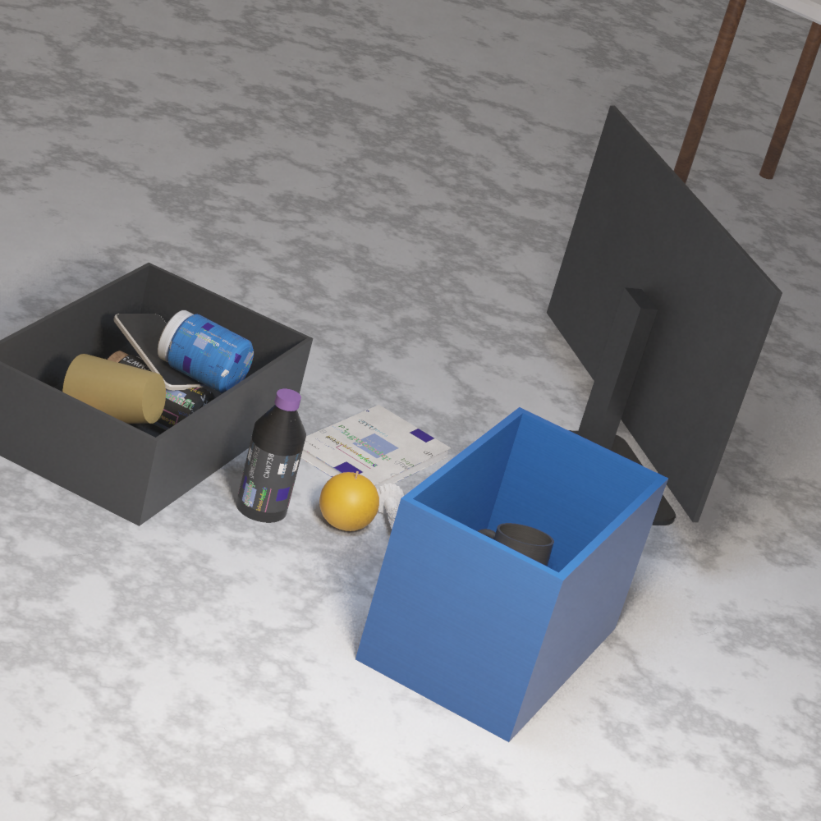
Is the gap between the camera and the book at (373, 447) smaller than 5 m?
yes
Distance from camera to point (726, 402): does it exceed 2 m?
yes
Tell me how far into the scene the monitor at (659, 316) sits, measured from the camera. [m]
2.68 m
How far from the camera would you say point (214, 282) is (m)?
3.07 m
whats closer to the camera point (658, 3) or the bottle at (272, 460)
the bottle at (272, 460)
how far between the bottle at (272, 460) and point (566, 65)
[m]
2.03 m
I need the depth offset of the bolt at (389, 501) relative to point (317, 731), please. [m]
0.39 m
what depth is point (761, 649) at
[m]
2.57 m
